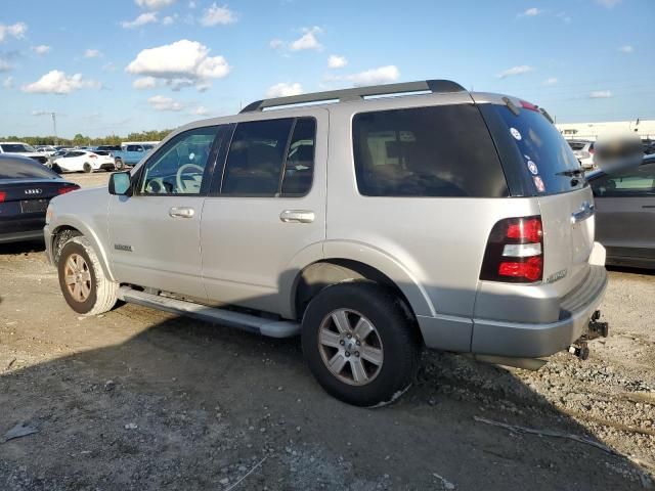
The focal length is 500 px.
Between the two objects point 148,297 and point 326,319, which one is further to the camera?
point 148,297

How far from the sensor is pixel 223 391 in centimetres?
349

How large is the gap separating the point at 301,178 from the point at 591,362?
2665mm

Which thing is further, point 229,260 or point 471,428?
point 229,260

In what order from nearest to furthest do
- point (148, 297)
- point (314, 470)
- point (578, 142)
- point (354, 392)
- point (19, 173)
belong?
point (314, 470), point (354, 392), point (148, 297), point (19, 173), point (578, 142)

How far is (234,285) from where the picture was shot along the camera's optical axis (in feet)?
12.3

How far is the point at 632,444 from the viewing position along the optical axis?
2.81 metres

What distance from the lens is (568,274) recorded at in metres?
2.91

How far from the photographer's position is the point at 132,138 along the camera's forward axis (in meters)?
71.2

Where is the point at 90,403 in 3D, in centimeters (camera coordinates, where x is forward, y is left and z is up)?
(333, 159, -106)

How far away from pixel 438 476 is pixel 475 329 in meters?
0.79

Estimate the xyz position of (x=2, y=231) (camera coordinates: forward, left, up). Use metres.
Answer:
(7.14, 4.69, 0.20)

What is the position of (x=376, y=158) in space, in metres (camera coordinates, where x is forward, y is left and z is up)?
(3.12, -0.31, 0.55)

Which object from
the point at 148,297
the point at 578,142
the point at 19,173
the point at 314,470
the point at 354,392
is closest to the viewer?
the point at 314,470

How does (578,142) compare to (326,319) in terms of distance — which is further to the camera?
(578,142)

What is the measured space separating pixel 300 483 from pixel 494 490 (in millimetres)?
964

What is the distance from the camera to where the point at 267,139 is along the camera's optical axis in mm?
3652

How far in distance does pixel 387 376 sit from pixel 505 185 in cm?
132

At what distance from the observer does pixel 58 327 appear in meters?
4.80

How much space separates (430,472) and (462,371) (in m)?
1.23

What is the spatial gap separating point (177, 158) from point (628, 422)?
152 inches

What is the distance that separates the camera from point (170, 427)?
304 cm

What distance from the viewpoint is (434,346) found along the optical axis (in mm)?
2916
